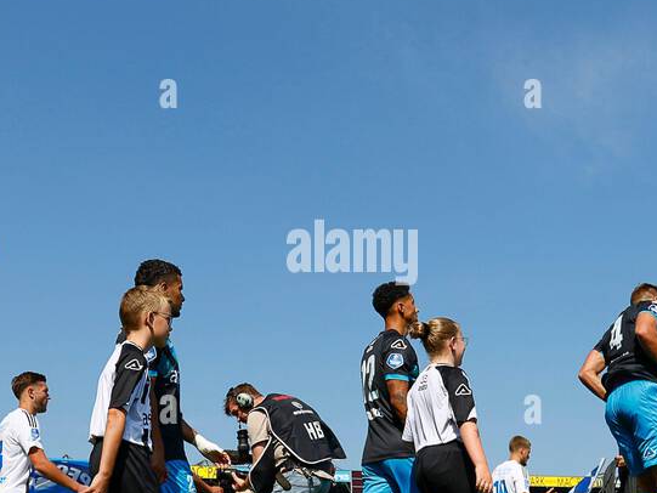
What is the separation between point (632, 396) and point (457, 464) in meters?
2.31

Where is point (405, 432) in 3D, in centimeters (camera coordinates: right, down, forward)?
(54, 131, 686)

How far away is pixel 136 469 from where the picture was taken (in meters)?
5.48

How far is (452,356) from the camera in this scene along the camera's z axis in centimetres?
663

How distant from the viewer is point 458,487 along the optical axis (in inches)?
243

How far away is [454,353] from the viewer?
6662 millimetres

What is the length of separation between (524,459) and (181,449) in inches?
347

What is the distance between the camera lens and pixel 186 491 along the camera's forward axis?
6306 mm

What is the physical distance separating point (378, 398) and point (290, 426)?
1153mm

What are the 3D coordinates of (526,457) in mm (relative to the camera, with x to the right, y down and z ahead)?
(2886, 3075, 14216)

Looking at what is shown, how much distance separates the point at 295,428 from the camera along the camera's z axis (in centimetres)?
841

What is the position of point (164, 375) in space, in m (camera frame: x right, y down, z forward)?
(-1.00, 0.80, 6.09)

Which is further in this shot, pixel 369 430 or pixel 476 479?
pixel 369 430

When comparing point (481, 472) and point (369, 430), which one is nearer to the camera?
point (481, 472)

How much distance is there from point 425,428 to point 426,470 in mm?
275

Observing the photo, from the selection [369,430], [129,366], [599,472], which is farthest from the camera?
[599,472]

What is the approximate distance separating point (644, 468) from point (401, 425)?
202cm

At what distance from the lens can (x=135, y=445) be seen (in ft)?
18.0

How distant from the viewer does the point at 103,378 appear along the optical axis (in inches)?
228

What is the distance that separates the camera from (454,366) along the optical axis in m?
6.58

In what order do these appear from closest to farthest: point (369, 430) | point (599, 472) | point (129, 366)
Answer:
point (129, 366) → point (369, 430) → point (599, 472)

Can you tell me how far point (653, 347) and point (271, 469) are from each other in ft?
11.0
